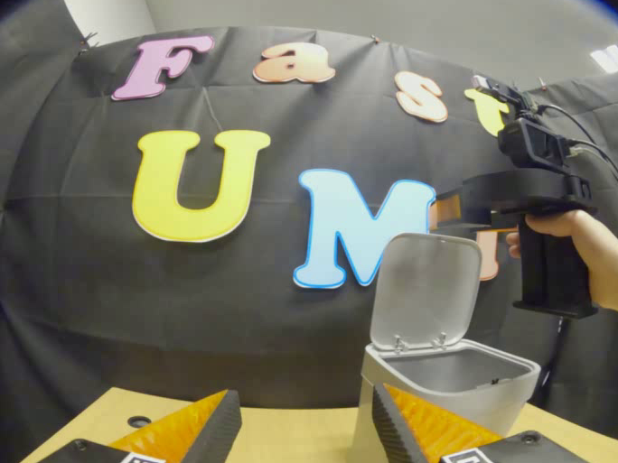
Query: Which of the spot at [450, 151] and the spot at [332, 458] is at the greater distance from the camera?
Result: the spot at [450, 151]
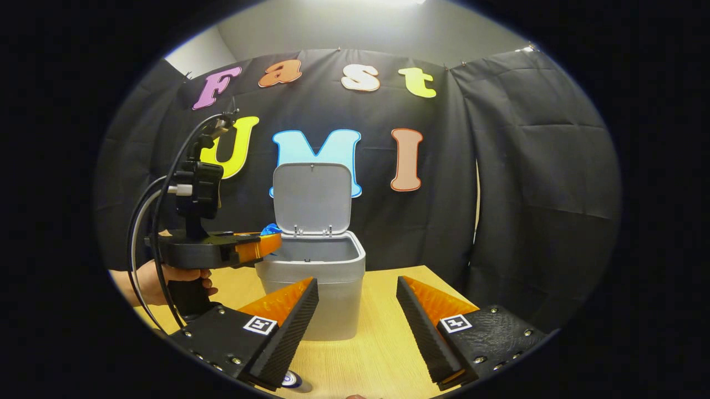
Query: Which of the spot at [287, 111] and the spot at [437, 123] is at the greater distance from the camera?
Result: the spot at [437, 123]
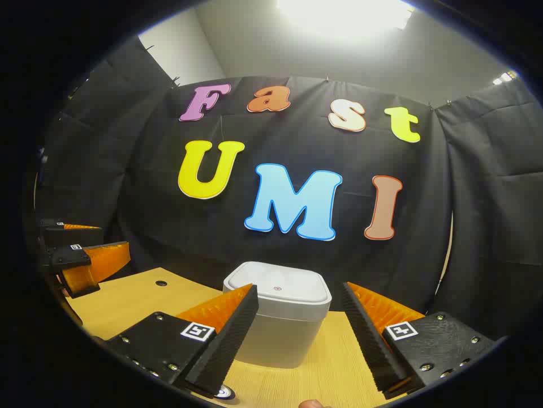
Query: Which of the spot at [240, 187] and the bin at [281, 321] is at the greater distance from the camera?
Result: the spot at [240, 187]
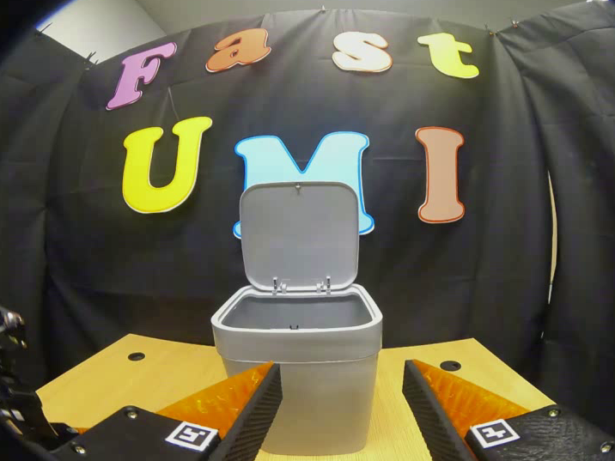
Query: Which of the spot at [270, 111] and the spot at [374, 309] is at the greater distance from the camera?
Result: the spot at [270, 111]
